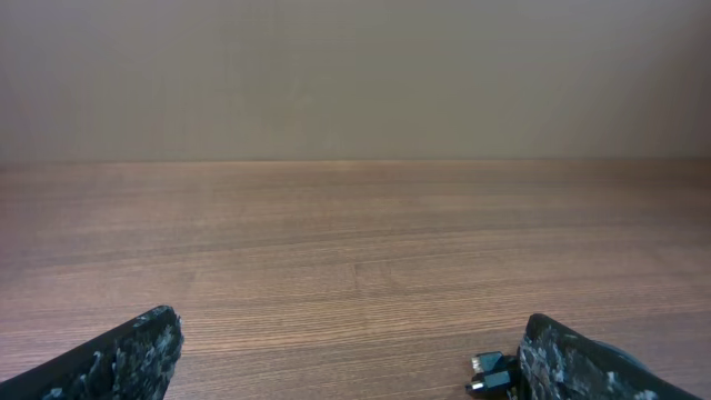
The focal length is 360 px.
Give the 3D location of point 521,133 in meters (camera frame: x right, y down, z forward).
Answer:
(0.307, -0.125, 0.666)

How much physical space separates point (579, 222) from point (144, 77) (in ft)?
2.135

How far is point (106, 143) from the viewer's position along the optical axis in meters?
0.557

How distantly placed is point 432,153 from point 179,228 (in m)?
0.436

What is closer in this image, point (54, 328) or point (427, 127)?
point (54, 328)

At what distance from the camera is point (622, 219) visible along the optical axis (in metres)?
0.509

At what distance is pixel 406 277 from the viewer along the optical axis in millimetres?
374

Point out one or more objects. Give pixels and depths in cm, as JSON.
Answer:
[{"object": "connector plug", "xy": [488, 372], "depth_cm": 26.5}]

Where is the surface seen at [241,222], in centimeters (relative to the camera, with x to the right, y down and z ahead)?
(-14.1, 2.7, 44.3)

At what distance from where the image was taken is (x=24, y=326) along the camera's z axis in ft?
0.956

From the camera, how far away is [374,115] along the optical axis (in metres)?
0.605

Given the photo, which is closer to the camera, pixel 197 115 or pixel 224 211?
pixel 224 211

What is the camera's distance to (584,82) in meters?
0.636

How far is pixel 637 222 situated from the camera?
0.502 metres

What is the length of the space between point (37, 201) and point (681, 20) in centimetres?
102.0

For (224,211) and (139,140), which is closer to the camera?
(224,211)

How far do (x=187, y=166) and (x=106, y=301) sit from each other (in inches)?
11.63

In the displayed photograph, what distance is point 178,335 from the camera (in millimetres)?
95
